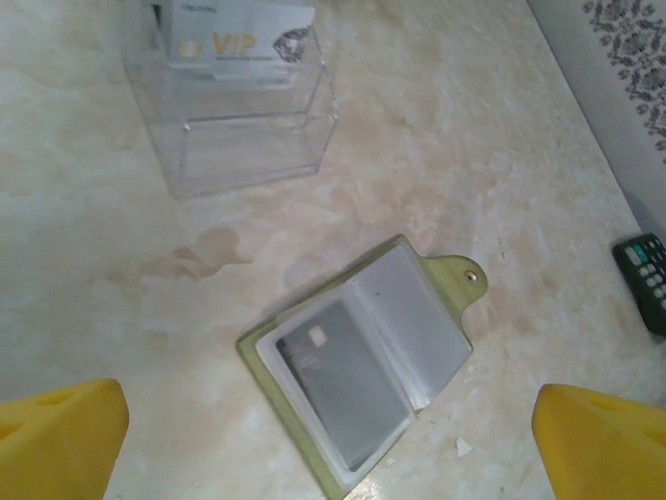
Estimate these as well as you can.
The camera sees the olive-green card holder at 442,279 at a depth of 32 centimeters.
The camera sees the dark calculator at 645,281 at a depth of 47 centimeters.
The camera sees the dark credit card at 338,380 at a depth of 24 centimeters.
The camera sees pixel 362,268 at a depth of 28 centimeters.
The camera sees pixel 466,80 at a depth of 45 centimeters.
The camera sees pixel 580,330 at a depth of 40 centimeters.
